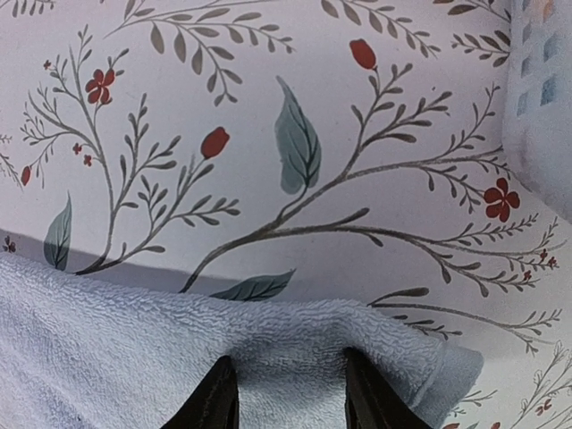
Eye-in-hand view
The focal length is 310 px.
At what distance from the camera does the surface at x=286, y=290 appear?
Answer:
Approximately 9.2 centimeters.
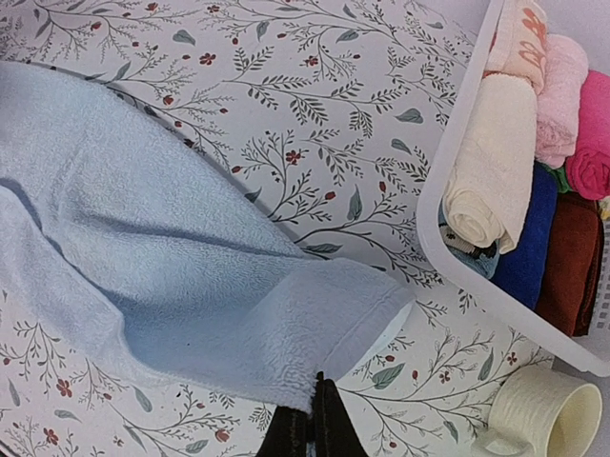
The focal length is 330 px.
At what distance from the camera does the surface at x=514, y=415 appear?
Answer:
Approximately 22.4 centimeters.
